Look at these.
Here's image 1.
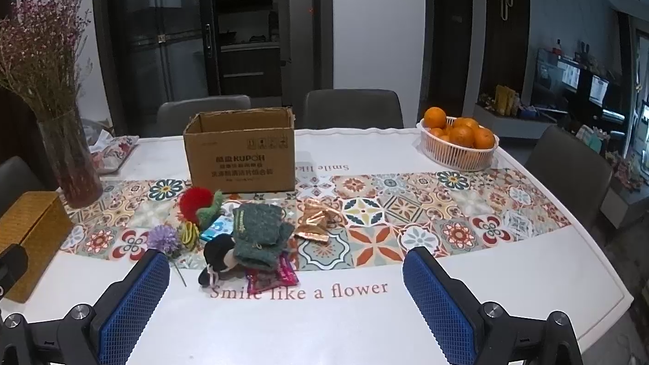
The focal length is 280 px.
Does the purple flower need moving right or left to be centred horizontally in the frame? right
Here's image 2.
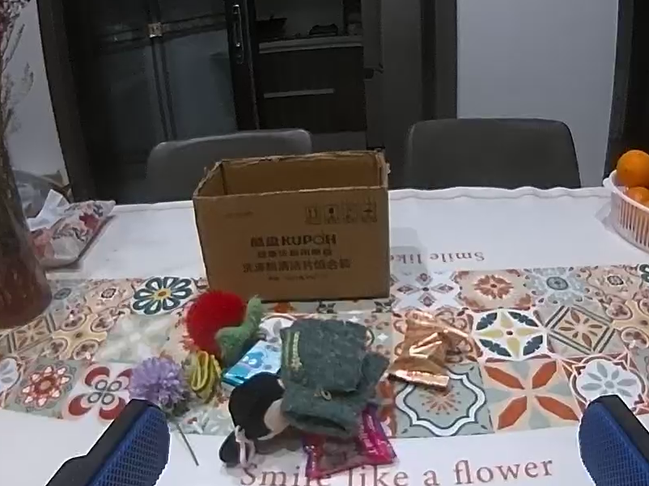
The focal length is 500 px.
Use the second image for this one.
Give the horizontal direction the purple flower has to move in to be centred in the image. right
